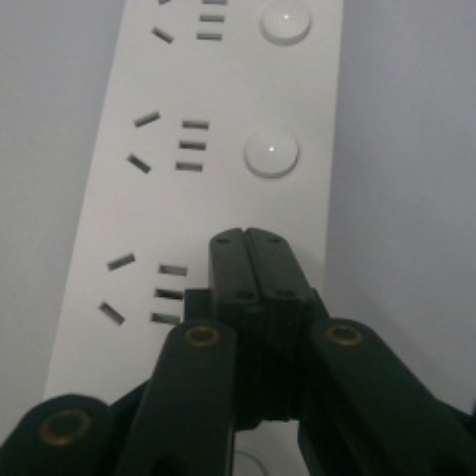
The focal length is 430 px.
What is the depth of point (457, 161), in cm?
14.4
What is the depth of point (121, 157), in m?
0.122
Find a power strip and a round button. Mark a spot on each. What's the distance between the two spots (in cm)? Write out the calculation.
Power strip: at (211, 163), depth ≈ 11.8 cm
Round button: at (286, 32), depth ≈ 12.4 cm
Offset across the image ≈ 4.5 cm
Depth offset = 12.4 - 11.8 = 0.6 cm
Straight-line distance = √(offset across the image² + depth offset²) = √(4.5² + 0.6²) = 4.5 cm
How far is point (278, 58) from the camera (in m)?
0.124
